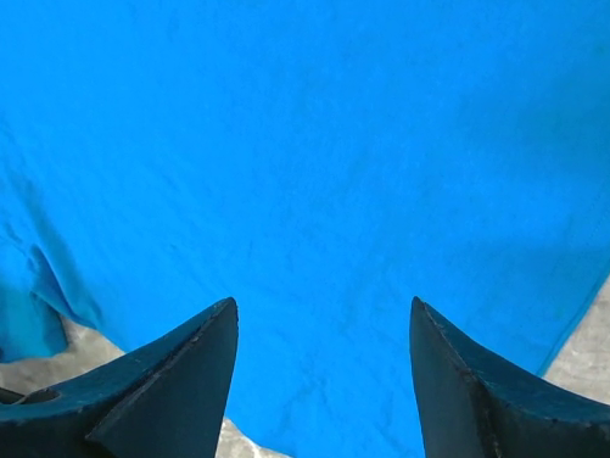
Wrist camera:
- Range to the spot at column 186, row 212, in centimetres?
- Somewhere near 34.0 cm.
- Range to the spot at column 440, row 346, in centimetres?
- Somewhere near 10.0 cm.
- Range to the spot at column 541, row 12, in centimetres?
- Somewhere near 20.7 cm.
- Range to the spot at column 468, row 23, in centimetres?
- Somewhere near 22.3 cm.
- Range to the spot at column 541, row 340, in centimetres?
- Somewhere near 24.2 cm.
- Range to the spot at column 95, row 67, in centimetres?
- Somewhere near 34.5 cm.
